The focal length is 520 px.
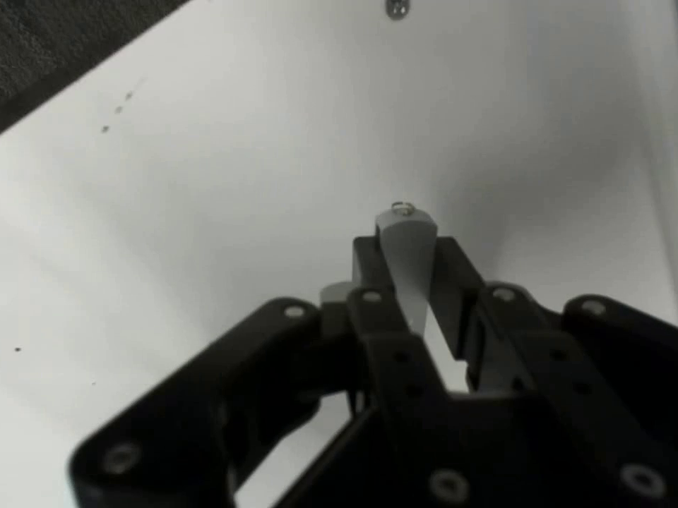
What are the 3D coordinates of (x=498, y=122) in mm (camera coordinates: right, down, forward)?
(59, -49, 193)

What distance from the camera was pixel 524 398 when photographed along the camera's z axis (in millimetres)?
95

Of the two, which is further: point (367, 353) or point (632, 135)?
point (632, 135)

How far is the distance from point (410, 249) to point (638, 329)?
64 mm

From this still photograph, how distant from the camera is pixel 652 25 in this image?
0.603 feet

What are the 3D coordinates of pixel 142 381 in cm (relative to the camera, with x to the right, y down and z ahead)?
(-8.6, 5.6, 22.4)

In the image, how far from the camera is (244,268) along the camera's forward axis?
204 mm

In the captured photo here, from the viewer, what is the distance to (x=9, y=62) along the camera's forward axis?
2.523 ft

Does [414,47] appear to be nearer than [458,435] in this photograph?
No

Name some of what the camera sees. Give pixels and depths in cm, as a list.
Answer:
- flash disk [407, 243]: 15.7 cm

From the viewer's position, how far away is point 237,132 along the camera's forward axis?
0.599 ft

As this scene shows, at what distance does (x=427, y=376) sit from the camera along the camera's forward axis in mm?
92

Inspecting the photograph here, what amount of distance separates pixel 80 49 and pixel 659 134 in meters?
0.816

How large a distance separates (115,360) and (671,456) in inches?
7.93

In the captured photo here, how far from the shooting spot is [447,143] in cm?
19.4

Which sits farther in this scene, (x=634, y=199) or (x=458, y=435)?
(x=634, y=199)

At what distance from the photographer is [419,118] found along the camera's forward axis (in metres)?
0.189

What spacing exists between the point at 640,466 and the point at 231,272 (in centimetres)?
15.9
